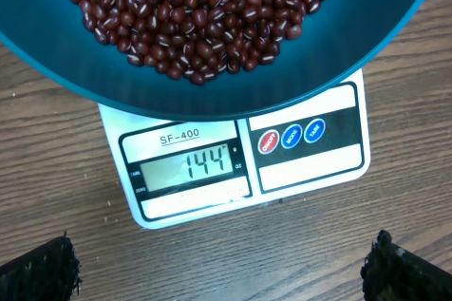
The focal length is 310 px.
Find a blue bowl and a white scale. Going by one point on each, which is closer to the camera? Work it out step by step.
Blue bowl: pixel (21, 5), depth ~ 10.9 cm
White scale: pixel (202, 169), depth ~ 18.4 cm
Comparison: 10.9 < 18.4
Closer: blue bowl
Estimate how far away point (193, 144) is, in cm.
18.0
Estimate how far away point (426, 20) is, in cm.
20.3
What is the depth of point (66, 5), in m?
0.135
